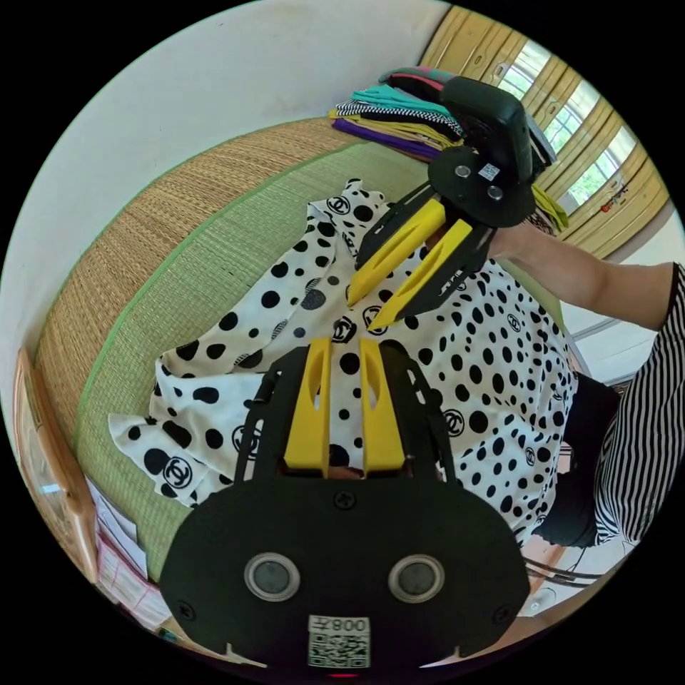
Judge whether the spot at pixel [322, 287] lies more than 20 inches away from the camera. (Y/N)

N.

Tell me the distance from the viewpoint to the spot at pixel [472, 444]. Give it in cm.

21.7

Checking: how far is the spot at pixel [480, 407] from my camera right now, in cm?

23.3

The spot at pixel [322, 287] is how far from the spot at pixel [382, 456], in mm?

203

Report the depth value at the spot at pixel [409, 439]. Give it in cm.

6.9

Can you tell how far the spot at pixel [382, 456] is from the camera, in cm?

6.4

